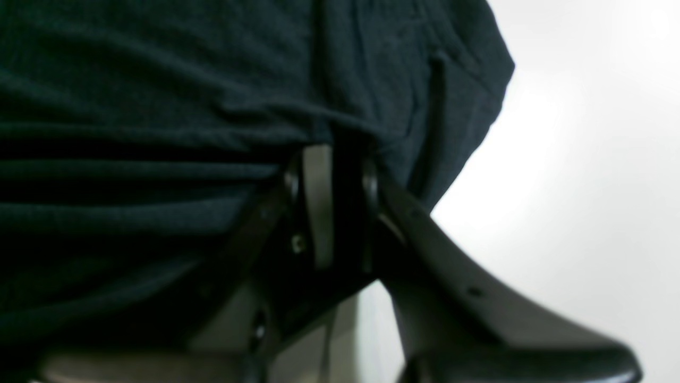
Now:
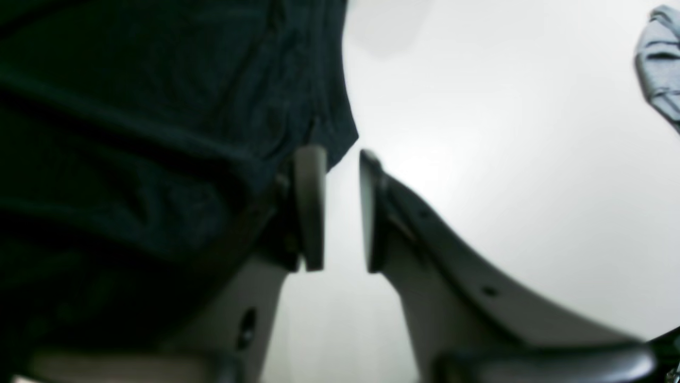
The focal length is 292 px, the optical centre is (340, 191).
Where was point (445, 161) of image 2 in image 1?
[554, 143]
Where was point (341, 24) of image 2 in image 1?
out of view
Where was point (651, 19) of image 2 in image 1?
out of view
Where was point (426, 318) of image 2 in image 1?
on the gripper
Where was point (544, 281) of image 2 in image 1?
out of view
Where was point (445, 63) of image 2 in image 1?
out of view
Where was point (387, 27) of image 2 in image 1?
out of view
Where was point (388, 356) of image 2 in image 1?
out of view
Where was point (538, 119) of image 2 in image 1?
out of view
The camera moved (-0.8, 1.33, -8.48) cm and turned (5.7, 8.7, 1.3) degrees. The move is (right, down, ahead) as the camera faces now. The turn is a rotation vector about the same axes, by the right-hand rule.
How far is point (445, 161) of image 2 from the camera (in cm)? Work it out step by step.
In image 1: (554, 143)
Lens distortion: small
Corrected for the turn = (554, 143) rotated by (-5.7, -8.7, -1.3) degrees = (490, 172)
Shift in x = 490 - 445 = 45 px
Pixels from centre = 490 - 340 = 150 px
Depth = (focal length * move right - pixels from centre * move ahead) / shift = (292 * (-0.8) - 150 * (-8.48)) / 45 = (-233.6 - (-1272)) / 45 = 1038.4 / 45 = 23.1 cm
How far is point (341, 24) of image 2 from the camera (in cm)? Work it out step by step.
In image 1: out of view, so can't triangulate
Depth: about 24.0 cm
